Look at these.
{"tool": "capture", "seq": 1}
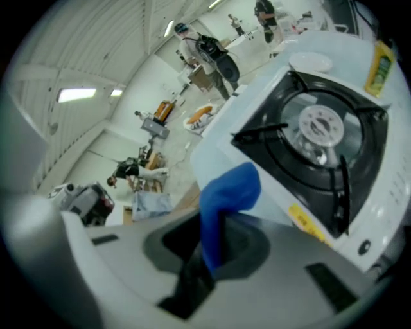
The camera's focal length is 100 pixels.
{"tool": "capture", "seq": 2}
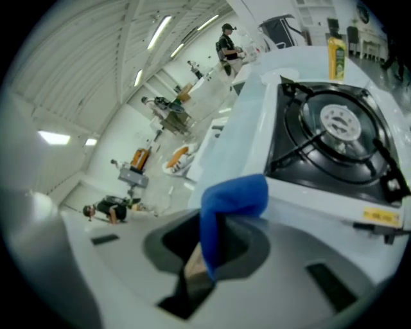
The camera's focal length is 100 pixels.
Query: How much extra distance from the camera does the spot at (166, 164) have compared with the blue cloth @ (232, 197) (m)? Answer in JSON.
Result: {"value_m": 1.83}
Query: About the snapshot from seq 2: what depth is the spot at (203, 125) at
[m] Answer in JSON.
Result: {"value_m": 2.55}
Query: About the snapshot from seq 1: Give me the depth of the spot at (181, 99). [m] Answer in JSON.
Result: {"value_m": 3.90}
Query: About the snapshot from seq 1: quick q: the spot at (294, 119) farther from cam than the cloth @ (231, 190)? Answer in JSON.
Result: {"value": true}
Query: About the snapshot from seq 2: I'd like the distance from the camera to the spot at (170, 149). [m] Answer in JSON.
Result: {"value_m": 3.14}
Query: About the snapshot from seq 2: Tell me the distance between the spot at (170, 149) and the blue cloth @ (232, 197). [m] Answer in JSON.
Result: {"value_m": 3.36}
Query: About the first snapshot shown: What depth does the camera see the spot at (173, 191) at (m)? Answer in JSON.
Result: {"value_m": 2.16}
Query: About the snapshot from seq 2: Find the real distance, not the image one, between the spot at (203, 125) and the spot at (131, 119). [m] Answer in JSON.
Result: {"value_m": 4.46}
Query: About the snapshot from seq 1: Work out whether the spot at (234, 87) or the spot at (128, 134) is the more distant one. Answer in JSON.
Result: {"value": "spot at (128, 134)"}
